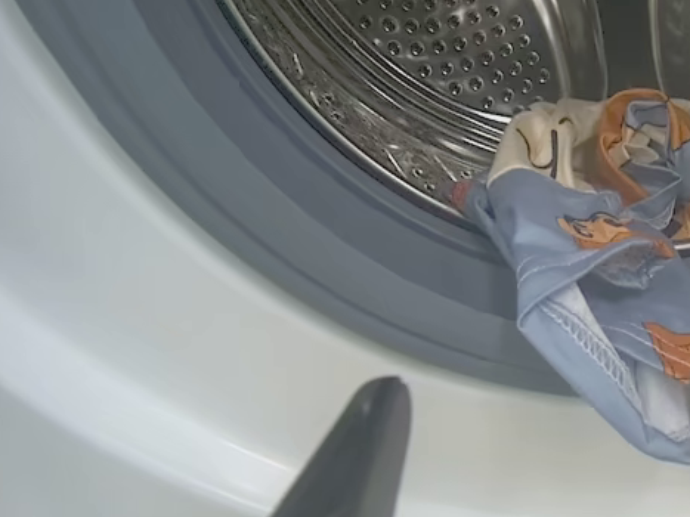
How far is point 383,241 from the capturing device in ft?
0.81

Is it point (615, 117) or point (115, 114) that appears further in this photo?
point (615, 117)

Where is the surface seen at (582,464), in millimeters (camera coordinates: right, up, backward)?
(82, -74, -246)

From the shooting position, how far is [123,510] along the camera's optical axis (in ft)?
0.94

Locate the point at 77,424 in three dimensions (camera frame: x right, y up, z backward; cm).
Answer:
(-8.4, -5.5, -26.4)

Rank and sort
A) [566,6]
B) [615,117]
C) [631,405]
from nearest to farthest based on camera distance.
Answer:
[631,405]
[615,117]
[566,6]

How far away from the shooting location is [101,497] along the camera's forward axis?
0.928ft

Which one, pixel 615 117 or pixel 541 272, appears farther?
pixel 615 117

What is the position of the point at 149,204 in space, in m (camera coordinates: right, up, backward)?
(-0.053, 0.015, -0.232)

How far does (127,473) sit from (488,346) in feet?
0.43

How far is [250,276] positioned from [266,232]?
1.9cm

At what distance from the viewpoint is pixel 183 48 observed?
22.3 cm

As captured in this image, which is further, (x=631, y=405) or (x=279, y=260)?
(x=279, y=260)

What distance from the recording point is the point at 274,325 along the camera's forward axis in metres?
0.25

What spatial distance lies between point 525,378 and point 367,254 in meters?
0.07

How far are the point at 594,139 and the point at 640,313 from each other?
155mm

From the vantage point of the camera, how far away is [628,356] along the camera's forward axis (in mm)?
204

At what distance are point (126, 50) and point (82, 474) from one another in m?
0.15

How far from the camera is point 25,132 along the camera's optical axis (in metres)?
0.23

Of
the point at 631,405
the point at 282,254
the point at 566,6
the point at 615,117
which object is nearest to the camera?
the point at 631,405

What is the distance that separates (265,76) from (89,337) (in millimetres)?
105

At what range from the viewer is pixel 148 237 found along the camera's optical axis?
23.8 cm

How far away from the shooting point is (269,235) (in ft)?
0.75
